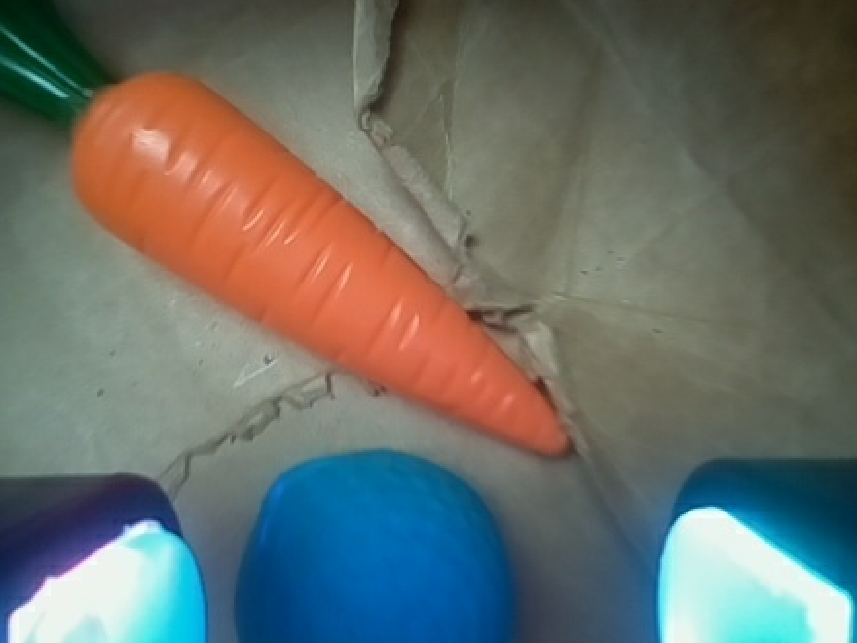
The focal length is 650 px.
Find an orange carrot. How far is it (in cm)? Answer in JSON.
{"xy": [174, 168], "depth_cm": 9.8}
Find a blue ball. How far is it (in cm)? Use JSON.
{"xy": [376, 577], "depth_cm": 8.3}
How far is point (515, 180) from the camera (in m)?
0.12
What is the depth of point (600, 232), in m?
0.12
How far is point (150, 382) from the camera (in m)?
0.12
